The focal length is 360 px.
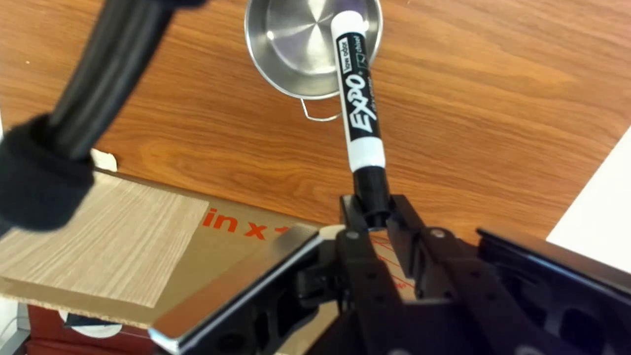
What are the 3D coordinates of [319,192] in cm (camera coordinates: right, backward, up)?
(0.3, -39.5, -1.4)

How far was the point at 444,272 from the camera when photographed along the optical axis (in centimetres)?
11.0

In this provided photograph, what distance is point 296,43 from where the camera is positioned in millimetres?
313

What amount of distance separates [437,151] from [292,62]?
16.8cm

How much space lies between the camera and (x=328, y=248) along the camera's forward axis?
4.70 inches

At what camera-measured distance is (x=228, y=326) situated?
85mm

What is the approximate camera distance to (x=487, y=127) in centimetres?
35.1

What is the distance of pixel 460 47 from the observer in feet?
1.04

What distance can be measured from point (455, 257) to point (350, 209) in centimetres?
5.2

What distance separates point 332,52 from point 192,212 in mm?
214

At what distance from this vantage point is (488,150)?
0.36 meters

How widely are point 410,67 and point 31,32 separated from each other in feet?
1.13

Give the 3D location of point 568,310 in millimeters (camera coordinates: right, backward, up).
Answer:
(75, -107, -39)

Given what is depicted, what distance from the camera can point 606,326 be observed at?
99mm

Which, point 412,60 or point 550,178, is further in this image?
point 550,178

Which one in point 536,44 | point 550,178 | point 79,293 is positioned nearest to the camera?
point 79,293

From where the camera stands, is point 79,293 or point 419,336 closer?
point 419,336

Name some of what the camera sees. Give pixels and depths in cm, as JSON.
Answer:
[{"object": "marker", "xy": [361, 113], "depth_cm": 17.3}]
